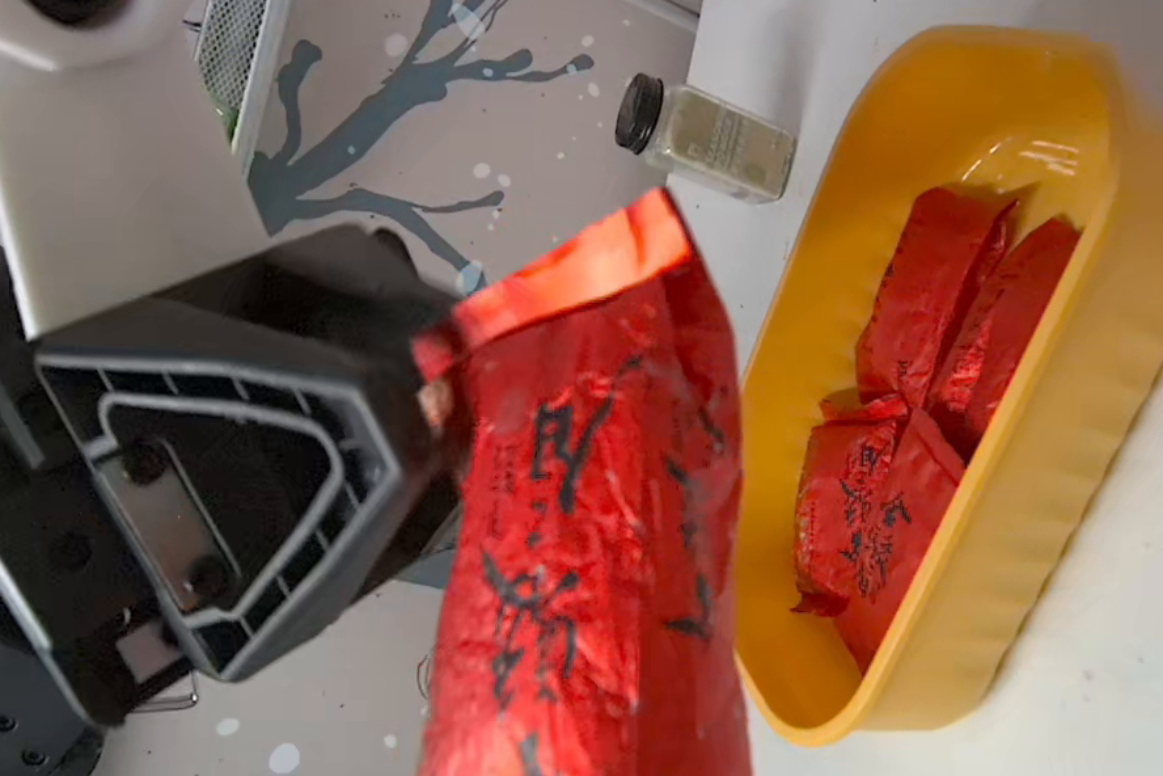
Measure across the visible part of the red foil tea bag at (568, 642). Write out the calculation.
Real span ≈ 3.6 cm
Edge pixels: (436, 642), (731, 642)
Span in pixels = 731 − 436 = 295 px
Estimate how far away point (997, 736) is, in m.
0.323
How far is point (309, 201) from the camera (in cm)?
71.8
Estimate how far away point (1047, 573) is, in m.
0.308
